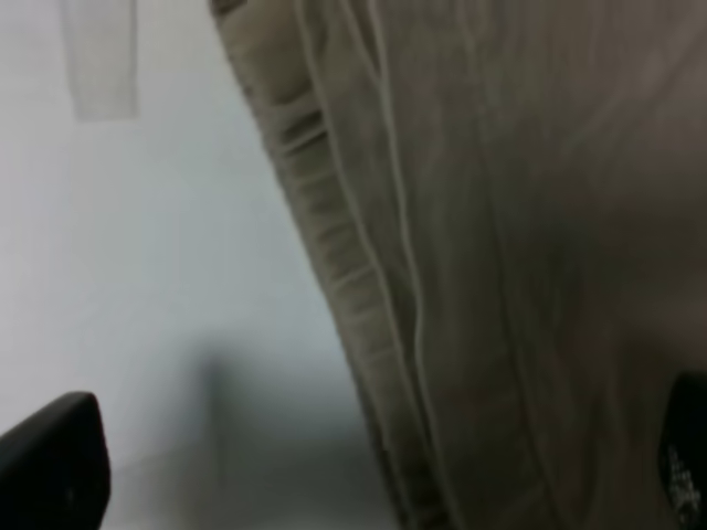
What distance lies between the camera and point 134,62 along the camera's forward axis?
0.542 feet

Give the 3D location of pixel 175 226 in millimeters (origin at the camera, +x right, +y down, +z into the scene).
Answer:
(-44, -9, 168)

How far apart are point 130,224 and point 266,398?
0.06m

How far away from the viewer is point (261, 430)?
17.5 cm

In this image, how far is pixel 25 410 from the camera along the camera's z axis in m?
0.16

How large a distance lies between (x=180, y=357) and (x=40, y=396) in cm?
3.3

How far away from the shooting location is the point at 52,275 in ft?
0.53

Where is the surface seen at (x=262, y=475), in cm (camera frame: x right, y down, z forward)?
(-2.4, 5.5, 17.5)

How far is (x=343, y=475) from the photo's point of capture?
0.18m

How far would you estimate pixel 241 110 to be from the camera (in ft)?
0.57

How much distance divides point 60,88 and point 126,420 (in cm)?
8.1

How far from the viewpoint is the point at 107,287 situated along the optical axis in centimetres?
16.4

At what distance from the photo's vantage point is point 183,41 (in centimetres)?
16.8

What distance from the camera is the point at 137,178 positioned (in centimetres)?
16.6

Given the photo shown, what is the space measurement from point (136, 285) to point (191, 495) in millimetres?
55

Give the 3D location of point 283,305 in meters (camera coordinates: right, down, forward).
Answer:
(-0.018, 0.011, 0.176)

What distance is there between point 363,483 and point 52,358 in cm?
8.6

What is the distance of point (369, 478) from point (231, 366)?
1.95 inches
